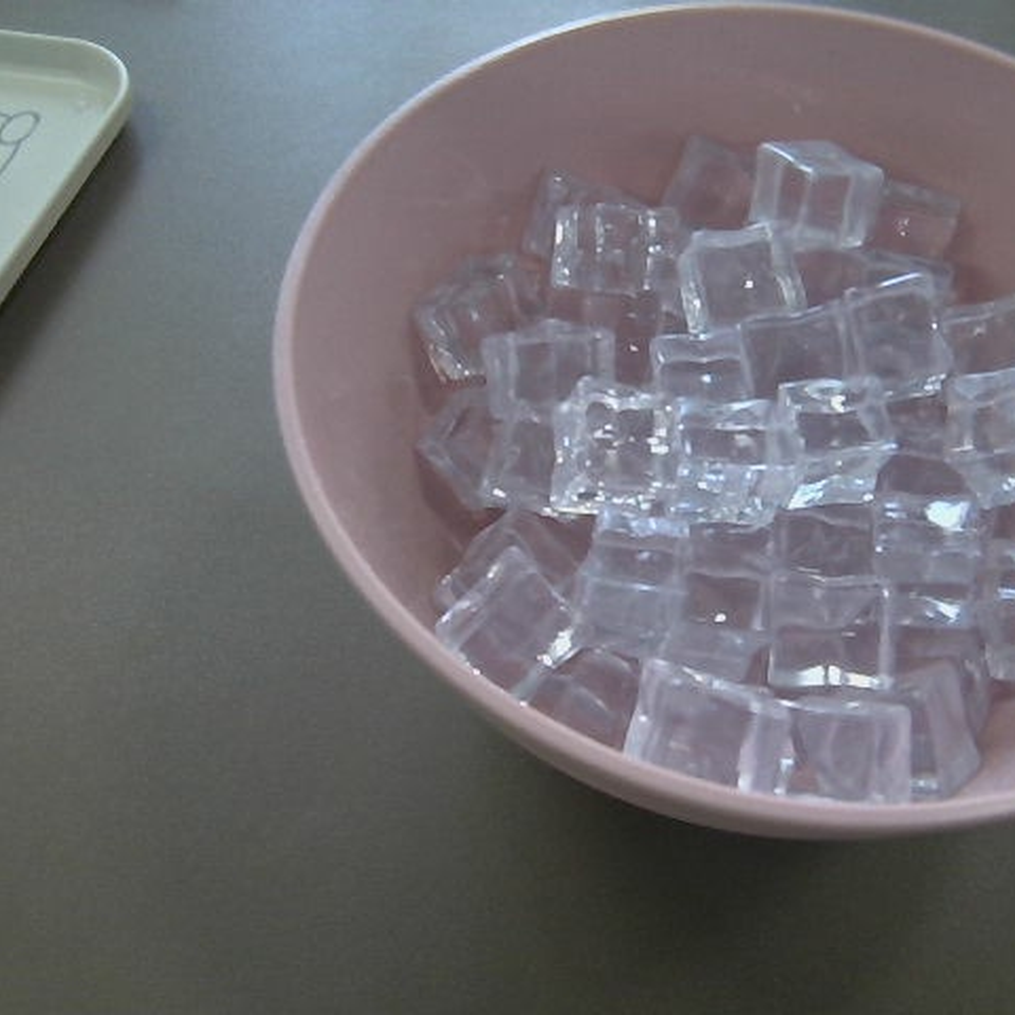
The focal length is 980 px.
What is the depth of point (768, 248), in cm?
28.0
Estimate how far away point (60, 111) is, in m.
0.375
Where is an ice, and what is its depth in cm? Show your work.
Location: (819, 191)
Edge pixels: (754, 186), (878, 200)
Size in the image = sqrt((878 - 754)**2 + (200 - 186)**2) = 125 px
True size ~ 3.6 cm
Distance = focal length * true size / size in the image = 980 * 3.6 / 125 = 28.2 cm
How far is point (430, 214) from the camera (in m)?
0.271
